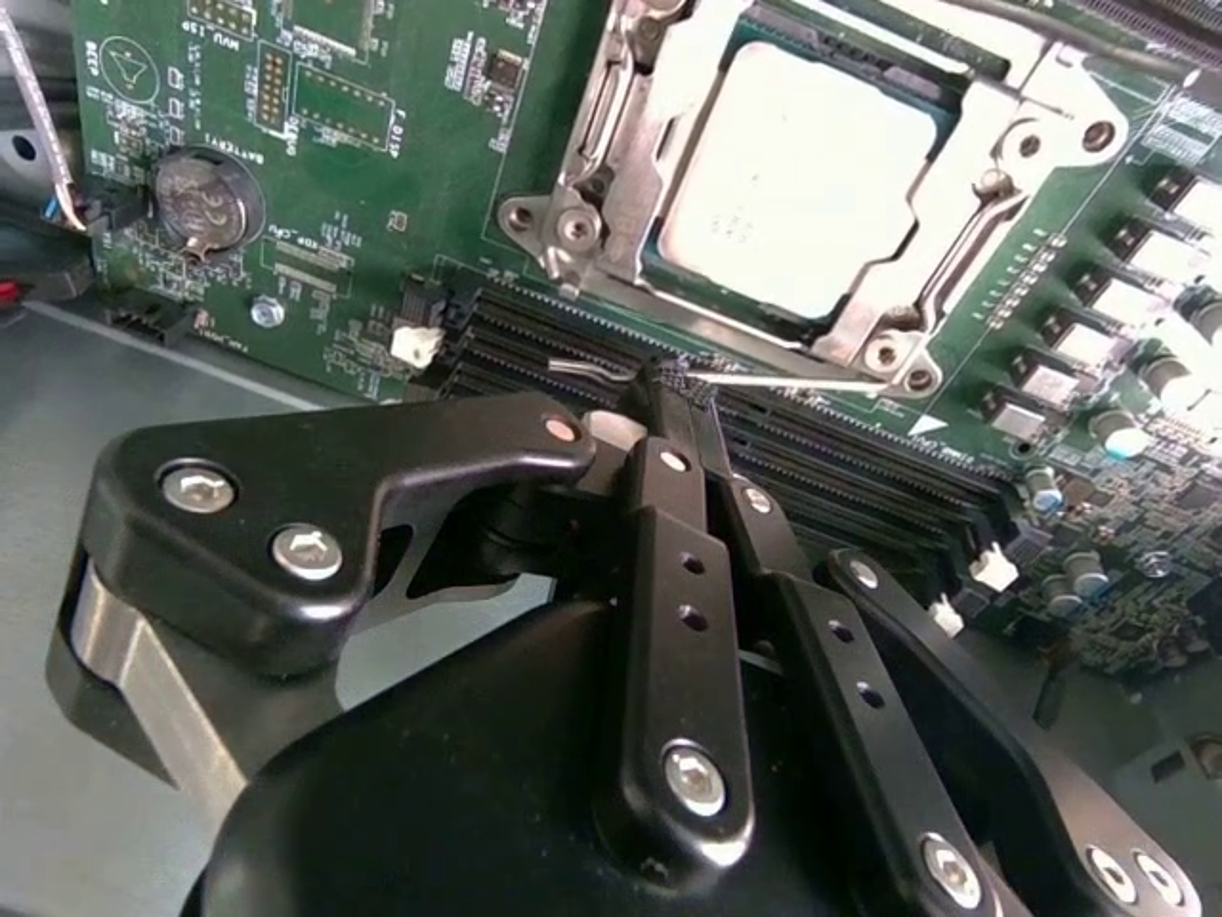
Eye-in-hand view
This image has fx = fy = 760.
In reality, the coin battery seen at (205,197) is 2.5 centimeters wide.
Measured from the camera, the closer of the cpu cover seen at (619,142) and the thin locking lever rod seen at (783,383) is the cpu cover.
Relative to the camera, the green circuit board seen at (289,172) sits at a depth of 16.2 centimeters.
